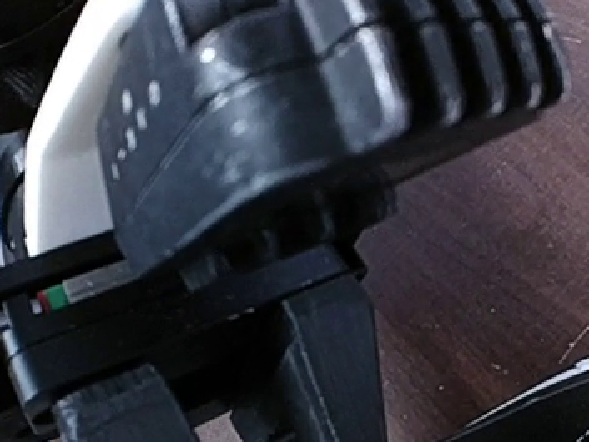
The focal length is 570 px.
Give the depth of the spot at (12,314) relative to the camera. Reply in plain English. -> The spot at (12,314) lies at roughly 9 centimetres from the camera.
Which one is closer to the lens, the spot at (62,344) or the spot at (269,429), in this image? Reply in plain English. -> Between the spot at (62,344) and the spot at (269,429), the one closer to the camera is the spot at (62,344).
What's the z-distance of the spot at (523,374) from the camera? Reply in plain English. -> Seen from the camera, the spot at (523,374) lies at a depth of 19 centimetres.
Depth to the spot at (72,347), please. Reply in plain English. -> The spot at (72,347) lies at roughly 9 centimetres from the camera.
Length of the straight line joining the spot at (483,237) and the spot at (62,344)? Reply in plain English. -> Going straight from the spot at (483,237) to the spot at (62,344) covers 18 centimetres.
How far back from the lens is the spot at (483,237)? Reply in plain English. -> In this image, the depth of the spot at (483,237) is roughly 23 centimetres.
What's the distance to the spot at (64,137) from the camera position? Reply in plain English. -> The spot at (64,137) has a depth from the camera of 8 centimetres.
